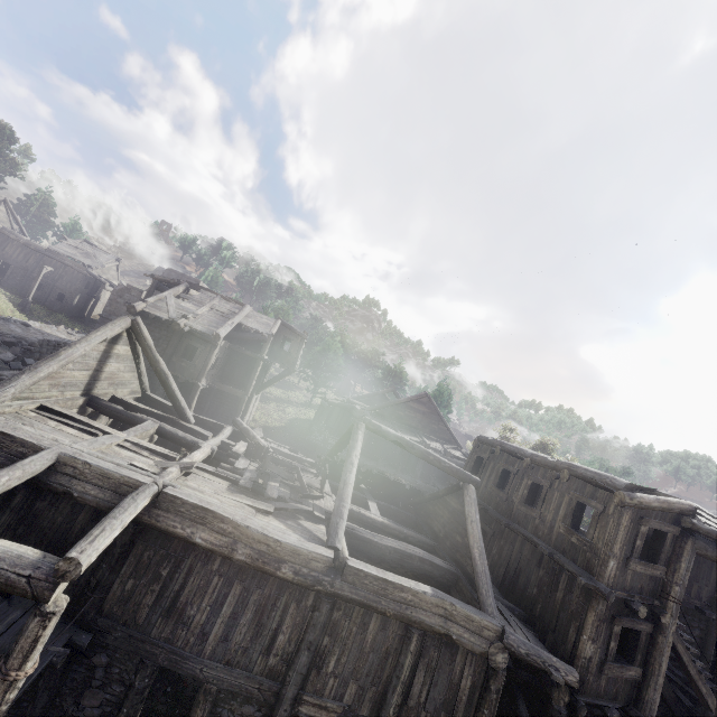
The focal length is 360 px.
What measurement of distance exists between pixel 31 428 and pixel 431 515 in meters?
13.5

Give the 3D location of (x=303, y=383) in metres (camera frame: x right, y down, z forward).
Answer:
(-9.76, 4.44, 63.12)

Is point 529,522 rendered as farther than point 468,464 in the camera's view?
No

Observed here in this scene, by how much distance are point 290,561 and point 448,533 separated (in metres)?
6.95

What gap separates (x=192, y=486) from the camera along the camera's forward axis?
9391 mm

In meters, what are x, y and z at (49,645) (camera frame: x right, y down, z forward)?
(-5.59, 5.21, 6.50)

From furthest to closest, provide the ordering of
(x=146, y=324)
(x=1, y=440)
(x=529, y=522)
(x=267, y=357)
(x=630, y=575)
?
(x=267, y=357), (x=146, y=324), (x=529, y=522), (x=630, y=575), (x=1, y=440)

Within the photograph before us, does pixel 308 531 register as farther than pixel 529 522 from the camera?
No

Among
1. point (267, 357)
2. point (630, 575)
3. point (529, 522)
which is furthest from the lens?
point (267, 357)

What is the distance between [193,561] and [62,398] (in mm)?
7179

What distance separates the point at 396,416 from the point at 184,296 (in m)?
17.5

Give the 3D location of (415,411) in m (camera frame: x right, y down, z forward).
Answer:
(4.48, 4.21, 28.39)

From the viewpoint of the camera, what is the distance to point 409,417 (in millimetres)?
28297

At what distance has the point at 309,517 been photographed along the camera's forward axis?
10.9m

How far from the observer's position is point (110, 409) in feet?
41.2

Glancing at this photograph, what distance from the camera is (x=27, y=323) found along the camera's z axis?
1001 inches

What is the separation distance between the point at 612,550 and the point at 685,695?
801 cm

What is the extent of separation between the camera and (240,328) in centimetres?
2631

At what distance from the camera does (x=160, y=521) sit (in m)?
8.05

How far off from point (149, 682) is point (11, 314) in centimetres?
3158

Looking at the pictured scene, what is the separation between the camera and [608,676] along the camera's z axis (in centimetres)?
979

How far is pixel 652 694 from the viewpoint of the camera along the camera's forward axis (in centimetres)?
984

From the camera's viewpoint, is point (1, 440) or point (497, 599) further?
point (497, 599)
